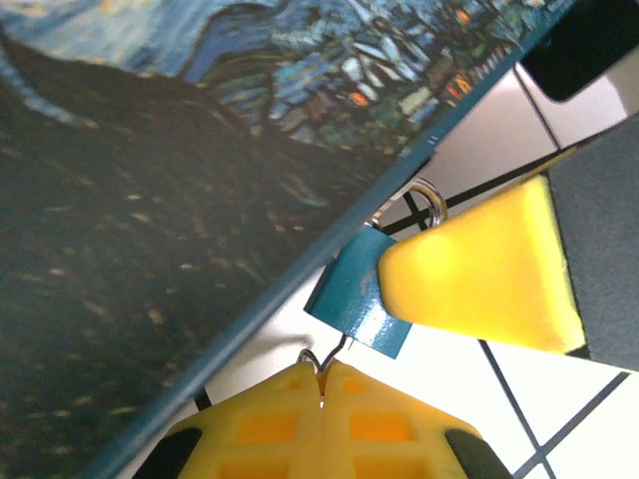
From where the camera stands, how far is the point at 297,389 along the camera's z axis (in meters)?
0.078

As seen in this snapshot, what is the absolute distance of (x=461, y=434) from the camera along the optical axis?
62 mm

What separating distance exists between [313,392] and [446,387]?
83 mm

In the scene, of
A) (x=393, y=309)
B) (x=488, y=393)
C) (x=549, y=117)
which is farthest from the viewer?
(x=549, y=117)

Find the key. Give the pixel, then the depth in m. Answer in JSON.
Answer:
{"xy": [337, 349], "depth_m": 0.129}

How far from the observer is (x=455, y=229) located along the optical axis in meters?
0.081

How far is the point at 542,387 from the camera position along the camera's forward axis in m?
0.154

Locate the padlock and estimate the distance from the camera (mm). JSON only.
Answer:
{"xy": [349, 291], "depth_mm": 94}

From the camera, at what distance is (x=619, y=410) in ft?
0.538

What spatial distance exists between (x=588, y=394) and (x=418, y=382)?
81 mm

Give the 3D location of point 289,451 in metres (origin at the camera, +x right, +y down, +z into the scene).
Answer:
(-0.004, 0.031, 0.058)

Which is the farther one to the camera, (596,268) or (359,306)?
(359,306)

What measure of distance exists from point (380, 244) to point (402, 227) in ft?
0.197

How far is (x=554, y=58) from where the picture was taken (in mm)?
124

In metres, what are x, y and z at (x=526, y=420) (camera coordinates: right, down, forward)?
(0.079, 0.068, 0.148)

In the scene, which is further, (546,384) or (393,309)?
(546,384)

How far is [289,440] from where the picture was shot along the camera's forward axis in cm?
6.3

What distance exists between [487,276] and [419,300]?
0.017 metres

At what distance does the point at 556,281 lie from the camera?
0.068 metres
